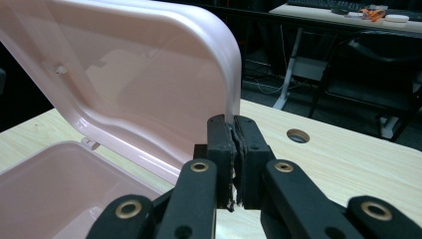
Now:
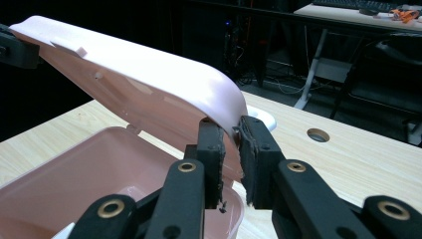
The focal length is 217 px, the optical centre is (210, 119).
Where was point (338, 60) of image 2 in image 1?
[314, 58]
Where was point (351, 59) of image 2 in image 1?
[326, 57]
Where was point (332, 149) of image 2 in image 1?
[313, 150]
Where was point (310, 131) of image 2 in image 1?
[289, 133]
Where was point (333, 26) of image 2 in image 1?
[308, 25]
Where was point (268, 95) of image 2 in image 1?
[248, 95]
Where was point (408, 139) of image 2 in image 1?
[381, 133]
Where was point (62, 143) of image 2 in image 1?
[12, 160]
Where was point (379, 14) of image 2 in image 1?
[350, 13]
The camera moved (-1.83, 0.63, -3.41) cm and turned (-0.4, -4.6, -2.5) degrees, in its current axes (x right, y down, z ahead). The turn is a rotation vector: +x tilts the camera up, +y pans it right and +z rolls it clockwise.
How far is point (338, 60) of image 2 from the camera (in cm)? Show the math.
In image 1: (314, 58)
Lens distortion: small
Corrected for the turn = (314, 58) rotated by (0.4, 4.6, 2.5) degrees = (339, 59)
Disparity in x = 339 − 338 = 1 px, too small to triangulate
Estimated depth ≈ 154.2 cm
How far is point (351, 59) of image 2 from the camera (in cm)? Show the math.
In image 1: (326, 57)
Lens distortion: small
Corrected for the turn = (326, 57) rotated by (0.4, 4.6, 2.5) degrees = (353, 58)
Disparity in x = 353 − 351 = 2 px, too small to triangulate
Estimated depth ≈ 154.7 cm
